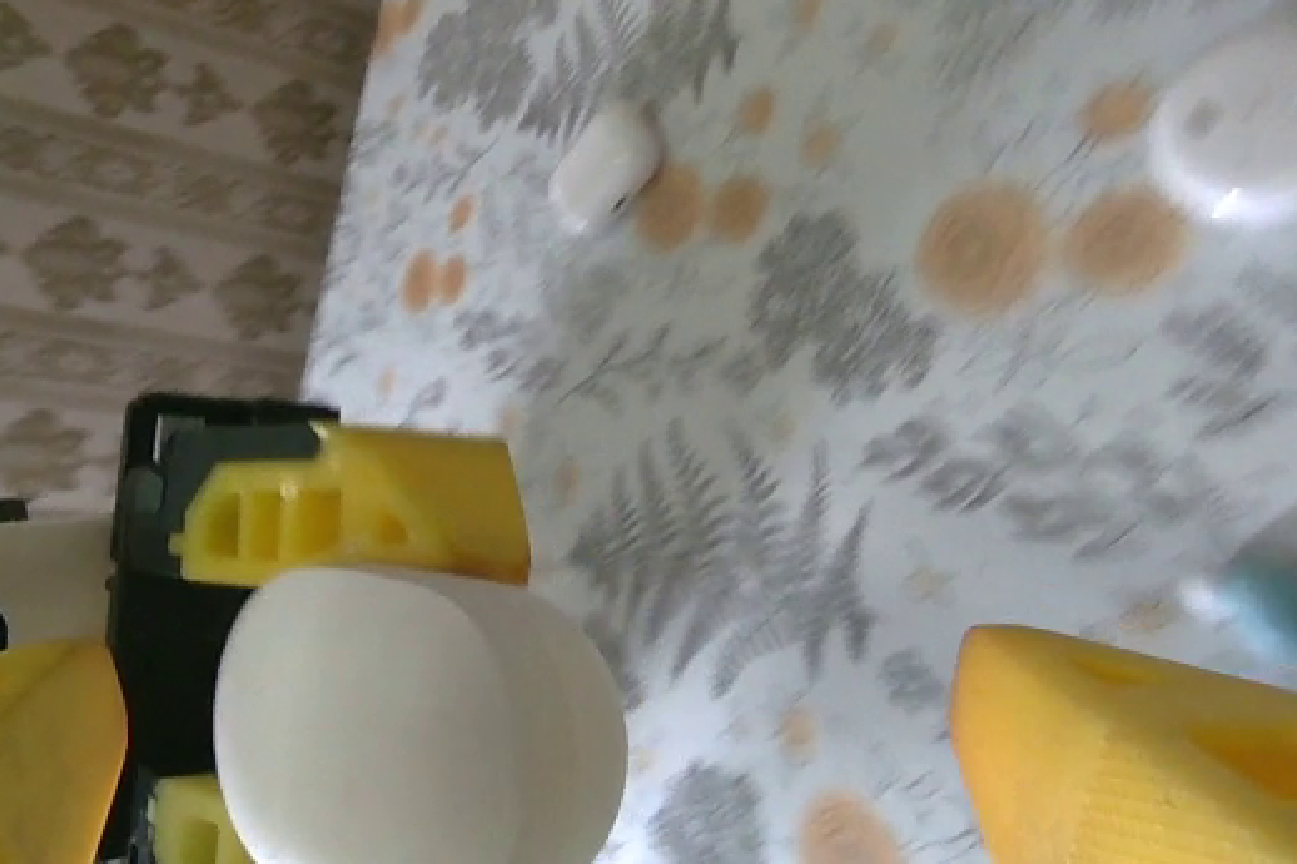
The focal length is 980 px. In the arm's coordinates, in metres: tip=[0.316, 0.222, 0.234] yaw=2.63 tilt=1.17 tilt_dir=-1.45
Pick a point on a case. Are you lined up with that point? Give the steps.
Case: at (419, 735)
Spot straight below the gripper: right of the picture
Offset right in the picture ≈ -0.026 m
Offset up in the picture ≈ -0.005 m
Picture right, in the arm's axes = (cos(yaw), sin(yaw)) = (cos(2.63), sin(2.63)) = (-0.872, 0.490)
Picture up, in the arm's axes = (-sin(yaw), cos(yaw)) = (-0.490, -0.872)
Move = offset right · picture right + offset up · picture up = -0.026 · (-0.872, 0.490) + (-0.005) · (-0.490, -0.872) = (0.025, -0.008) m
Target = tip + move = (0.316, 0.222) + (0.025, -0.008) = (0.341, 0.214) m
Distance to move = √(0.025² + (-0.008)²) = 0.026 m
Lined up (within 0.02 m)? 0.026 ≥ 0.02, so no
